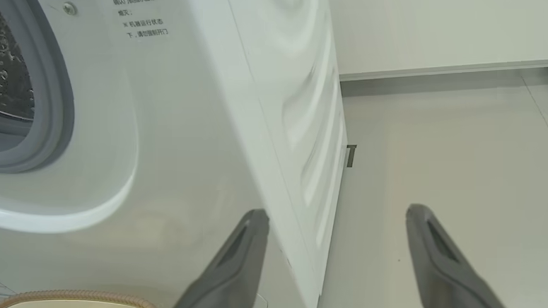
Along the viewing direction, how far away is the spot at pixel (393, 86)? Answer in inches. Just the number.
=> 37
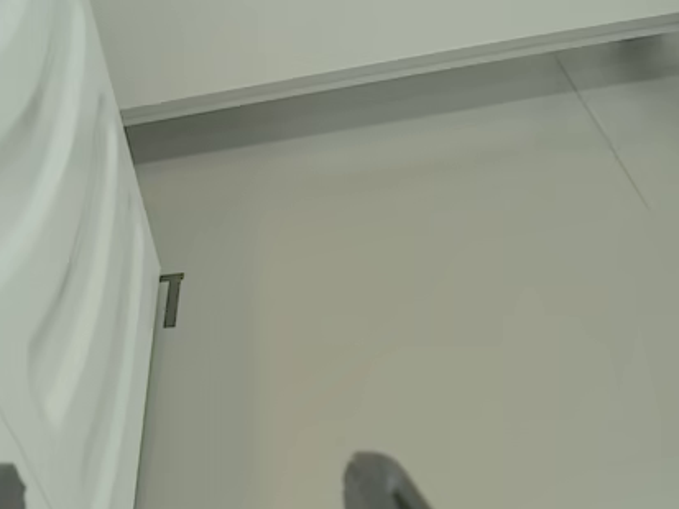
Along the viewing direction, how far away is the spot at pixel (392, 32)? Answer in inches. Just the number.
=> 34
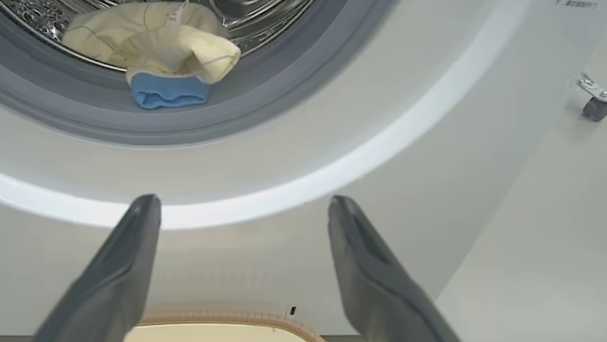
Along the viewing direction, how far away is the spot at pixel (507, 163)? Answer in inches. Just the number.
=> 14
